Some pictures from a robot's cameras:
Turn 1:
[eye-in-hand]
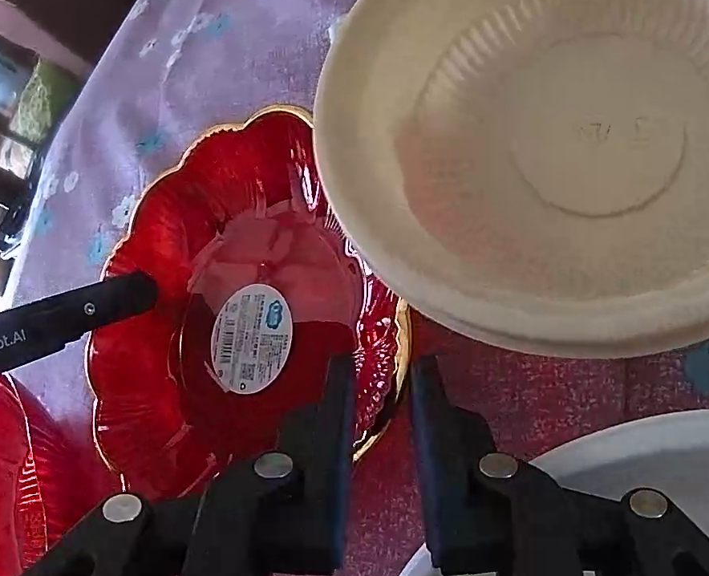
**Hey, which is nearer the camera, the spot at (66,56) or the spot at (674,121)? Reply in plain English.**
It's the spot at (674,121).

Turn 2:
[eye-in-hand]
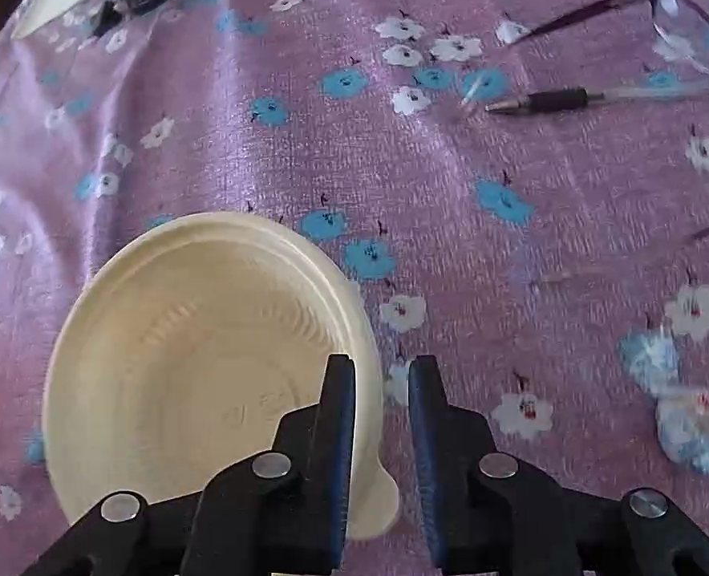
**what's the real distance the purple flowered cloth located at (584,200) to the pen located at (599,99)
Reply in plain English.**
They're about 6 centimetres apart.

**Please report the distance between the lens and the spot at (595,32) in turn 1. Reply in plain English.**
It's about 14 centimetres away.

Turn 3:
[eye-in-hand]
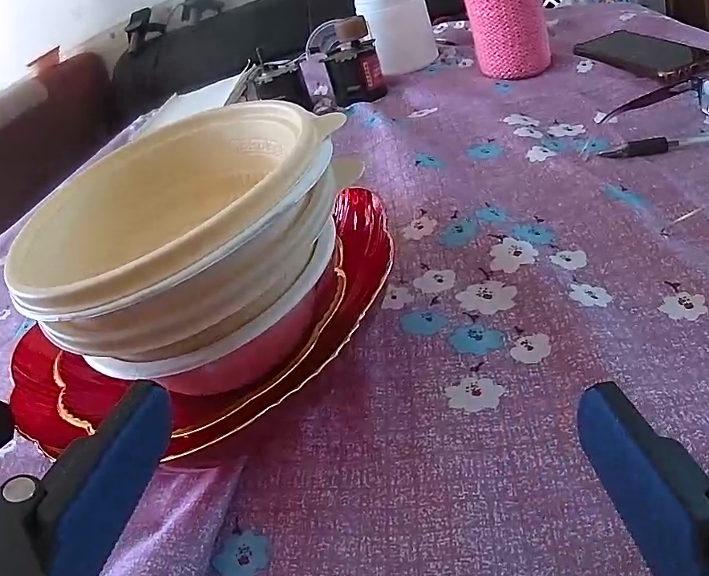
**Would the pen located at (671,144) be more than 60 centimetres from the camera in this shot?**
no

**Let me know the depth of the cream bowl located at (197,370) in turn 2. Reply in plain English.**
About 20 centimetres.

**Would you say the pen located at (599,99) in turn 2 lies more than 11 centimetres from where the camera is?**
yes

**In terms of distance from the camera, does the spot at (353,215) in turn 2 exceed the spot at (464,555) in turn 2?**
yes

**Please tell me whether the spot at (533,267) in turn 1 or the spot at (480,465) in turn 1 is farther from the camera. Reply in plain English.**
The spot at (533,267) in turn 1 sits farther back.

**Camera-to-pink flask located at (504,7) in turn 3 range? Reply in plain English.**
About 39 centimetres.

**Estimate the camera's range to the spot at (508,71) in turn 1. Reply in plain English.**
Looks like 15 centimetres.

